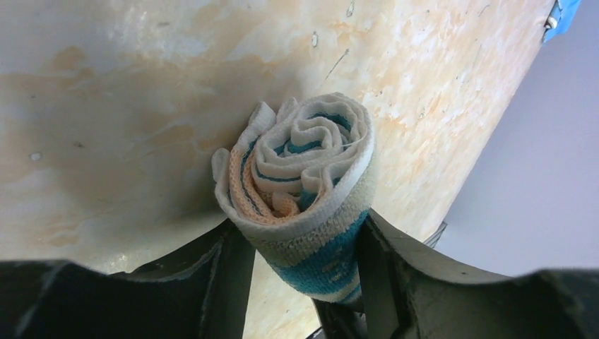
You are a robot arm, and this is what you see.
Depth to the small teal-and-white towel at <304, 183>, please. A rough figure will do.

Close to 10 cm.

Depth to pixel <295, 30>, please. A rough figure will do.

Close to 12 cm.

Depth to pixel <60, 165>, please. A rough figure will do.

Close to 8 cm.

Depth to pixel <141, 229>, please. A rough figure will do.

Close to 11 cm.

